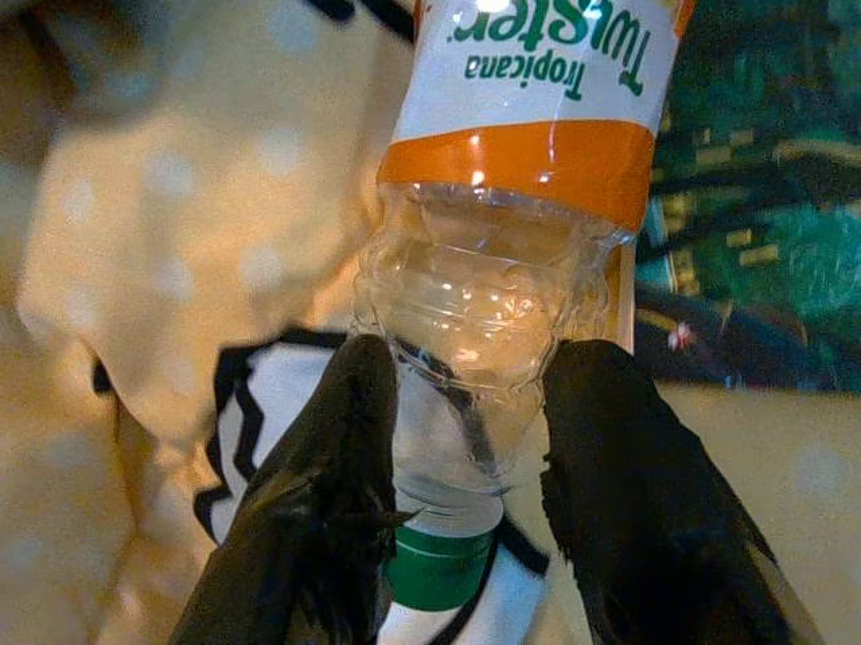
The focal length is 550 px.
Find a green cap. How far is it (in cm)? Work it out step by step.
Pixel: (440, 561)
Edges: (436, 611), (440, 538)
Apparent size = sqrt((440 - 436)**2 + (611 - 538)**2) = 73 px
True size ~ 1.7 cm
Depth = focal length * true size / apparent size = 550 * 1.7 / 73 = 12.8 cm
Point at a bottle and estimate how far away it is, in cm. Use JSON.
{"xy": [513, 178], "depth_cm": 9.4}
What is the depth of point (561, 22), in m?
0.087
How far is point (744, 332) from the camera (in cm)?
11.3
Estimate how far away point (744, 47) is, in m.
0.121
